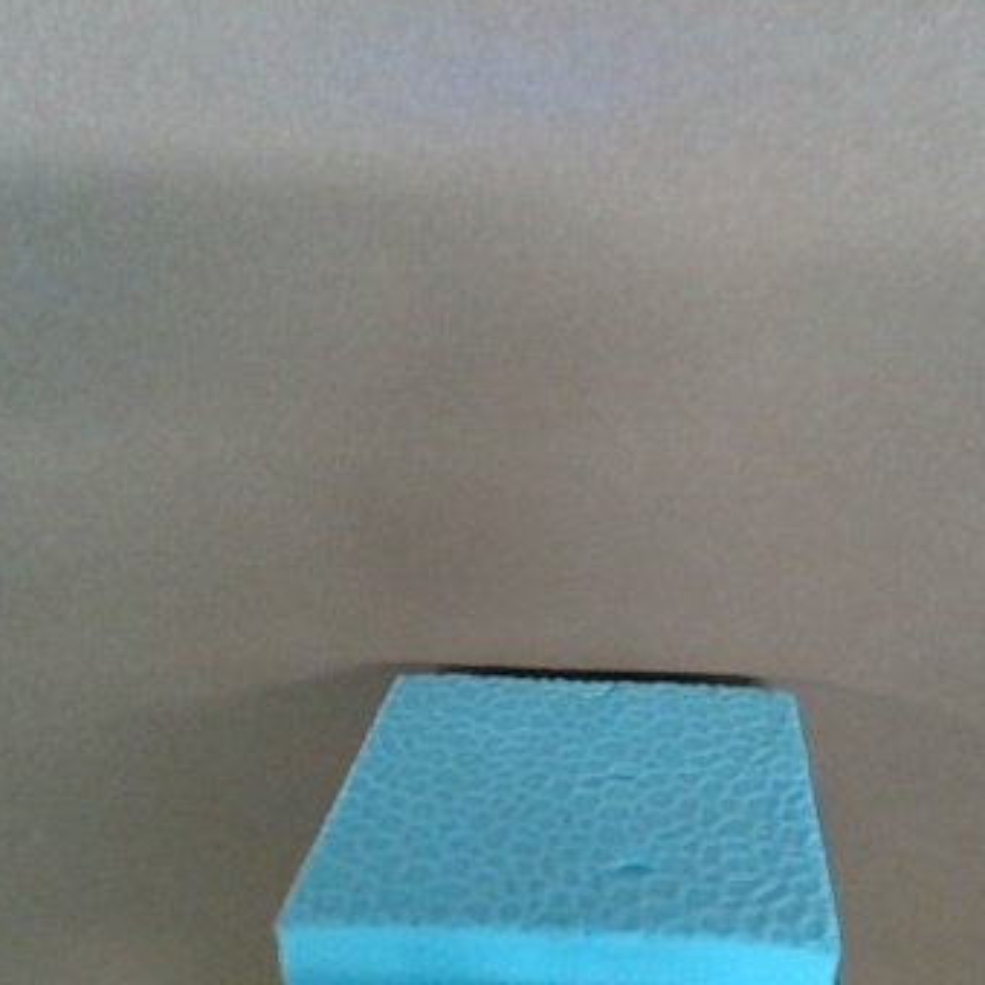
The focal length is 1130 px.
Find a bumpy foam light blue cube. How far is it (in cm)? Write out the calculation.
Pixel: (557, 931)
Edge pixels: (285, 980), (835, 980)
Size in the image = 835 − 285 = 550 px
Actual size ≈ 5.8 cm
Depth = focal length × actual size ÷ size in the image = 1130 × 5.8 ÷ 550 = 11.9 cm
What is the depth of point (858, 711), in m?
0.173
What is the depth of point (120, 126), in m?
0.140
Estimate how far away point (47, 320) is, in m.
0.150
